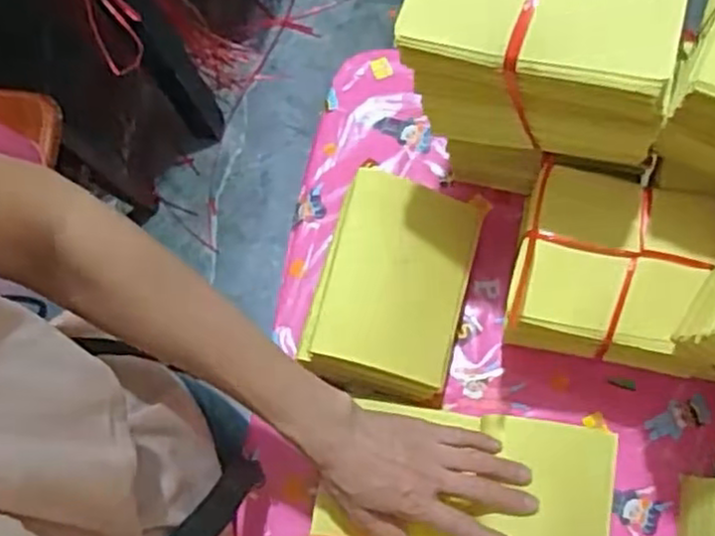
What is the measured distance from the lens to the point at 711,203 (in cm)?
49.8

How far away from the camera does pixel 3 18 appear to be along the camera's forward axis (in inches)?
62.72

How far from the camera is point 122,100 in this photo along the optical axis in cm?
170.1

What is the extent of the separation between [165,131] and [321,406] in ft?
4.461

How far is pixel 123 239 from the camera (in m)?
0.413

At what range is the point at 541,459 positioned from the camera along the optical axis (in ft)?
1.759

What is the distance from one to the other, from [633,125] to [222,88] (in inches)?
50.05

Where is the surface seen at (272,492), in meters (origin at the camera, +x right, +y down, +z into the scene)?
(-0.070, 0.192, 0.607)

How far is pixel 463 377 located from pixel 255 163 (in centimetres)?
100.6

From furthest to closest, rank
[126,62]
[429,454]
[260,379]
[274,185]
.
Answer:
1. [274,185]
2. [126,62]
3. [429,454]
4. [260,379]

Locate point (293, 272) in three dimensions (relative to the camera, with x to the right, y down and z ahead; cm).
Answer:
(-5.6, 0.5, 66.6)

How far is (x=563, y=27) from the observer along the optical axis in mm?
411

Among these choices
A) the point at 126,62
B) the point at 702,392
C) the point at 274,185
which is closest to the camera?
the point at 702,392

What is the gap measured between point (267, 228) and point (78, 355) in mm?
1109

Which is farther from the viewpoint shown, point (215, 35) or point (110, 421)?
point (215, 35)

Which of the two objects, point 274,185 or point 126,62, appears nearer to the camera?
point 126,62

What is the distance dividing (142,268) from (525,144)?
0.932 feet

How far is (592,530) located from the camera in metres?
0.511

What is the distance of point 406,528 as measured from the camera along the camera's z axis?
0.544 meters

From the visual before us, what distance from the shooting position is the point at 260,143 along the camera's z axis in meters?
1.547

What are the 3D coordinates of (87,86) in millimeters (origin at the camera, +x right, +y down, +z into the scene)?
(-581, -391, 1678)

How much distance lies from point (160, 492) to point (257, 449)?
0.155 m

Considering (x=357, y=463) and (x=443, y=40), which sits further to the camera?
(x=357, y=463)
